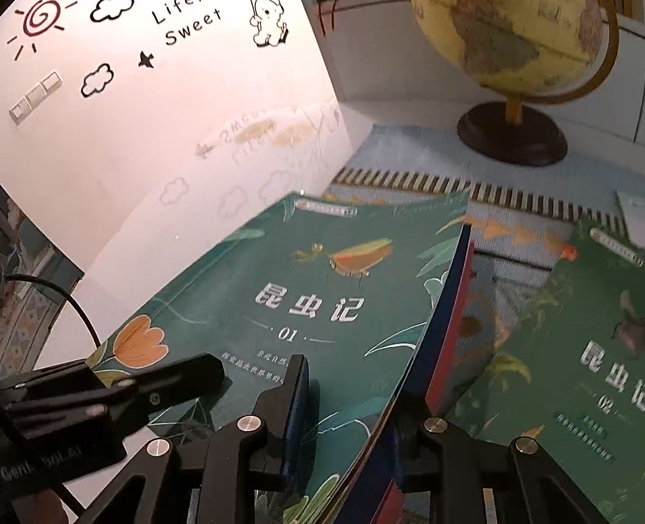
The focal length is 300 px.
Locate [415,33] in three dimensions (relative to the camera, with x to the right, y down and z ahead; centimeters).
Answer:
(12.0, -32.0, 31.7)

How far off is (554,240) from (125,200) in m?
1.468

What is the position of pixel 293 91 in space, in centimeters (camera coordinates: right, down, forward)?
(-20.3, -115.0, 180.9)

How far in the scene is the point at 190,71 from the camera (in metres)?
1.220

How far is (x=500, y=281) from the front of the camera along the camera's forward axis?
0.189m

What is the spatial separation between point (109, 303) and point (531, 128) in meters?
0.570

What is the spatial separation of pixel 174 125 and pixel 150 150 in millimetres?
174

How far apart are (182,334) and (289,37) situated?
7.122 feet

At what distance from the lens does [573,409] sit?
0.117 metres

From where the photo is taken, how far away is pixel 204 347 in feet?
0.495

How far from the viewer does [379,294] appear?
14.3cm

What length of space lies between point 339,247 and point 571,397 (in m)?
0.175

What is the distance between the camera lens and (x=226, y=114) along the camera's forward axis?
148.0cm

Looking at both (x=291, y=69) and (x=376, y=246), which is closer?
(x=376, y=246)

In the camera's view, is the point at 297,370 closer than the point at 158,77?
Yes

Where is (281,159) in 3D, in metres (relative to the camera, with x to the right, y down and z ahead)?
(-0.056, -0.140, 0.398)

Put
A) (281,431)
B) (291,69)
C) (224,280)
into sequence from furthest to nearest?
(291,69), (224,280), (281,431)

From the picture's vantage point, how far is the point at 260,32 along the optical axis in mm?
1469

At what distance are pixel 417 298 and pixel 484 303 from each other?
0.086 m

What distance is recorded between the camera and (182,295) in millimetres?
177

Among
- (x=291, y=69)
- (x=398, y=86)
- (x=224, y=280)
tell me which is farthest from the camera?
(x=291, y=69)

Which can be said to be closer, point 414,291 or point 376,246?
point 414,291

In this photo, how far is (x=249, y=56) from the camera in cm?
147.6
